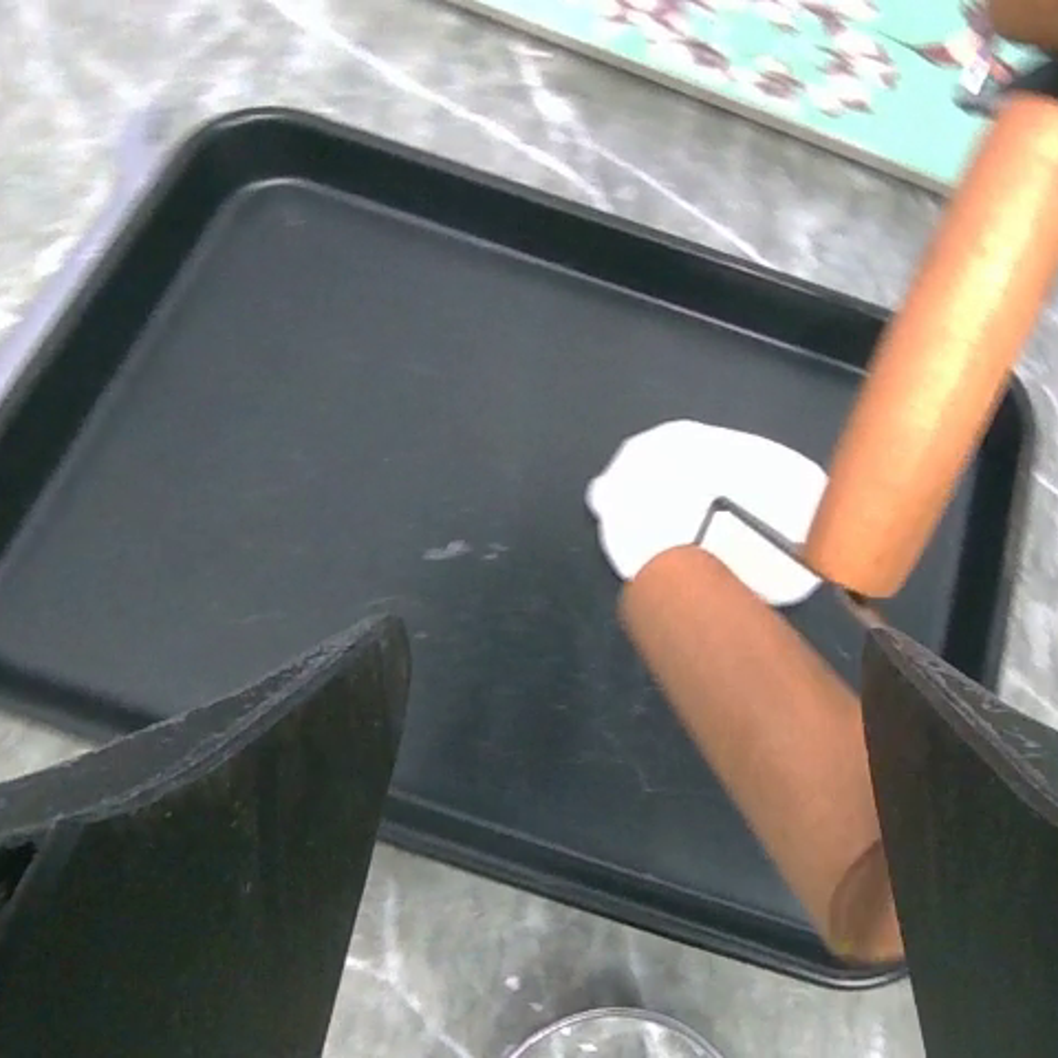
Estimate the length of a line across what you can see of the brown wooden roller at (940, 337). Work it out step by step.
Actual span: about 2.2 cm
Opposite edges: (895, 316), (1011, 371)
Apparent span = sqrt((1011 - 895)^2 + (371 - 316)^2) = 128 px
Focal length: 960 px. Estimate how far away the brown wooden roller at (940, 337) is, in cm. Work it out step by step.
Distance = focal length * actual span / apparent span = 960 * 2.2 / 128 = 16.5 cm
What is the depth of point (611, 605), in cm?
33.7
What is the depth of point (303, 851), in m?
0.108
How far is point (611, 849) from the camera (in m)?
0.307
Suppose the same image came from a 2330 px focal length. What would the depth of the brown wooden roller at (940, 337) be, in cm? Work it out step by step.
Distance = focal length * actual span / apparent span = 2330 * 2.2 / 128 = 40.0 cm
